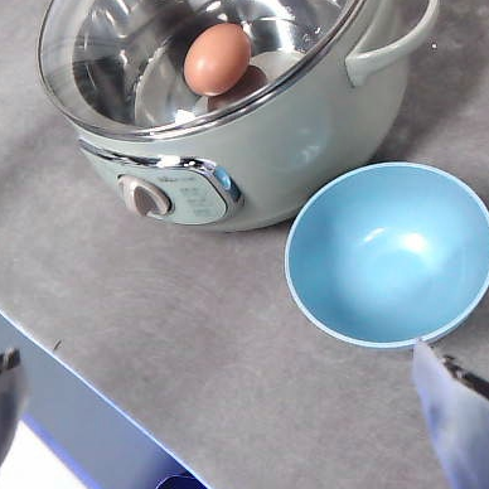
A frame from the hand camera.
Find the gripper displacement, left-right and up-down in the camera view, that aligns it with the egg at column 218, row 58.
left by 0.2 inches, up by 2.2 inches
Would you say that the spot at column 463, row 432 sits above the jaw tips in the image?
no
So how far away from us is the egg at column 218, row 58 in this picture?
16.5 inches
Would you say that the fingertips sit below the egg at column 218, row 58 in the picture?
yes
